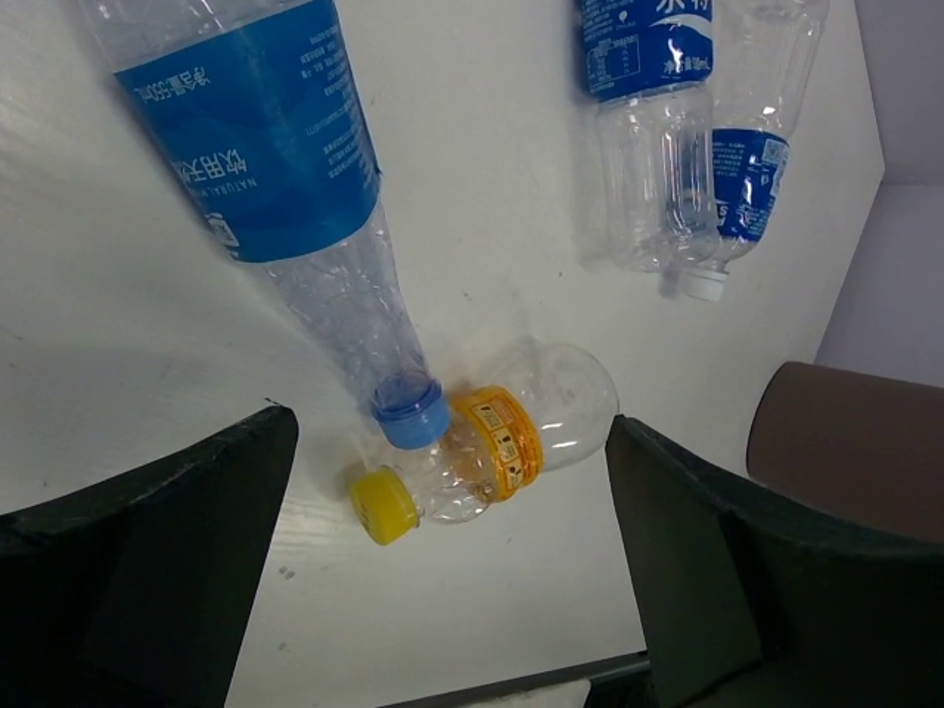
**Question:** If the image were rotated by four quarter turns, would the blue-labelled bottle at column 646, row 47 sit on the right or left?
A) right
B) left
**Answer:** A

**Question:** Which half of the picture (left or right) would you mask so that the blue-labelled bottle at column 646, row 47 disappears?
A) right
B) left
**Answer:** A

